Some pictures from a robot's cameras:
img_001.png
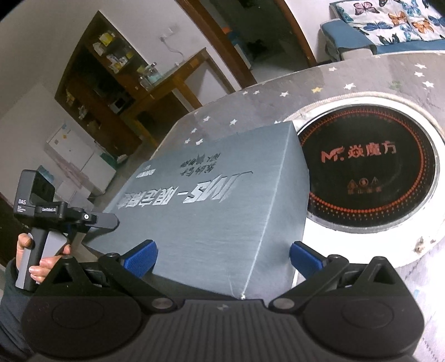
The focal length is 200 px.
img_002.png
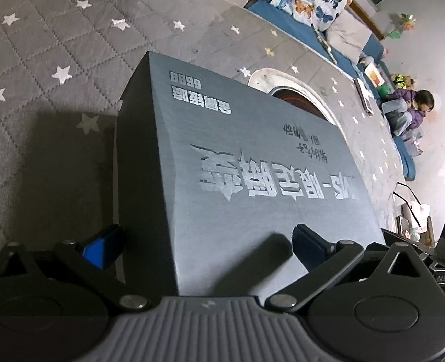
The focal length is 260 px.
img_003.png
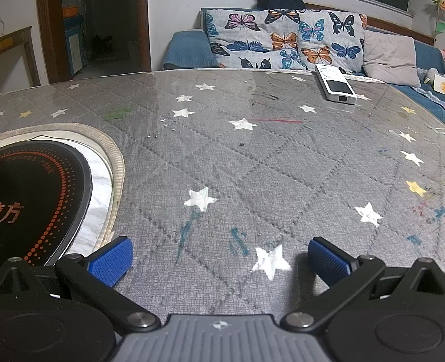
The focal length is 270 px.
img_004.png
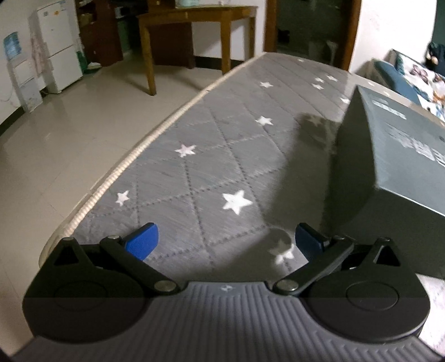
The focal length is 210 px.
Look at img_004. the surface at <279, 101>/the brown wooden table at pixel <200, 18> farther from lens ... the brown wooden table at pixel <200, 18>
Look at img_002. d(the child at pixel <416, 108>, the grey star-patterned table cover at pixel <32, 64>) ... 289 cm
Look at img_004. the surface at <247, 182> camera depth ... 20 cm
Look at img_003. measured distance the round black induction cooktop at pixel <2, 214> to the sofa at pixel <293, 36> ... 181 cm
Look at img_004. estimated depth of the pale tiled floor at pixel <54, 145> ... 135 cm
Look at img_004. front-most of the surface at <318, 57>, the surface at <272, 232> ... the surface at <272, 232>
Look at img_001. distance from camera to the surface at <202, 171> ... 20 cm
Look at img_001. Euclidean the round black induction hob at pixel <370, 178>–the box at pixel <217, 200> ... 19 cm
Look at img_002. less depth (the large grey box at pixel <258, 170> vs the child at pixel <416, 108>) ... the large grey box
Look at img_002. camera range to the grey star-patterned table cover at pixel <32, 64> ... 19 cm
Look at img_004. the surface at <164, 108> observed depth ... 161 cm
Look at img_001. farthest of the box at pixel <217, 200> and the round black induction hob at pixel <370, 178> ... the round black induction hob
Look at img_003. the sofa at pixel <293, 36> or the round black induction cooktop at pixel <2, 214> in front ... the round black induction cooktop
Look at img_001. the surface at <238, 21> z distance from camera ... 286 cm
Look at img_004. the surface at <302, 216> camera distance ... 17 cm
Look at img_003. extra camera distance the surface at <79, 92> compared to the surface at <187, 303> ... 24 cm
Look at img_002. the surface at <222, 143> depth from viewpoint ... 16 cm
